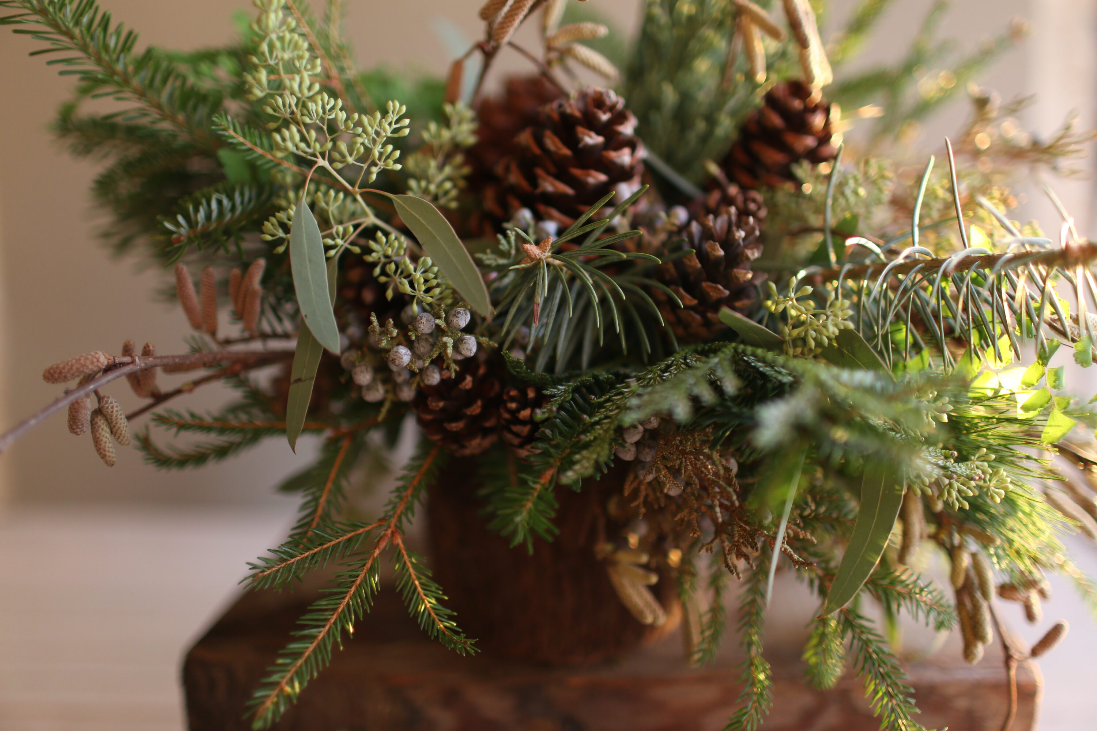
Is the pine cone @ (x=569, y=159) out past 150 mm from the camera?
Yes

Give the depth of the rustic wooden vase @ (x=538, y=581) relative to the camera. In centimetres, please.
35.5 cm

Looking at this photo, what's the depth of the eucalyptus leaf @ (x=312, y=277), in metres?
0.254 m

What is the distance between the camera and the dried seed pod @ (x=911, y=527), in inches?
10.9 in

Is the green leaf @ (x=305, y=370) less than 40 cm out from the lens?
Yes

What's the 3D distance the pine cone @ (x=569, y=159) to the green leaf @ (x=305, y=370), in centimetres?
13.2 cm

